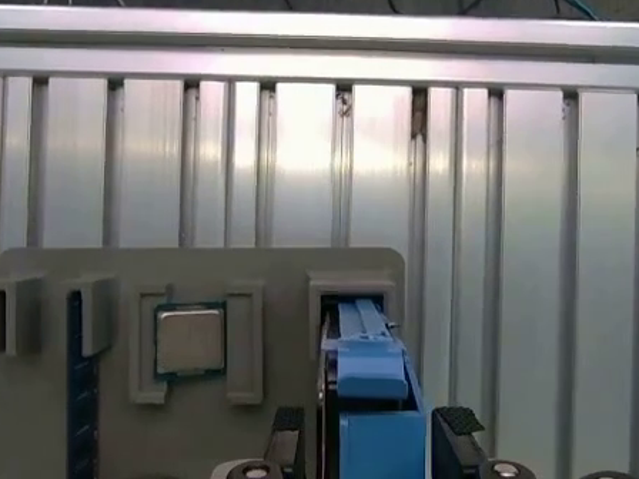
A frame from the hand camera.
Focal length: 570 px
<question>Let me know the depth of the spot at pixel 141,56. Report lengths in inches. Number only.</question>
<answer>11.6</answer>
<question>I'd like the distance from the camera to the spot at pixel 93,318. Report lengths in inches. Number only.</question>
<answer>10.6</answer>
<question>Report the depth value at the grey holder at 268,273. Report lengths in inches. Number only.</question>
<answer>11.3</answer>
<question>Depth to the small square silver processor chip at 188,341, please. Report lengths in inches. Number only.</question>
<answer>11.0</answer>
<question>Which is closer to where the photo was taken from, the spot at pixel 494,138 or the spot at pixel 308,7?</question>
<answer>spot at pixel 494,138</answer>
<question>distance the spot at pixel 400,183 and the small square silver processor chip at 188,341
Report lengths in inches. Number only.</question>
<answer>5.2</answer>
<question>Quick check: how far is the spot at pixel 308,7 from the grey holder at 268,273 (inches)? Number only.</question>
<answer>38.4</answer>
<question>The spot at pixel 465,57 is how far from the camera (inches)? Number only.</question>
<answer>11.5</answer>
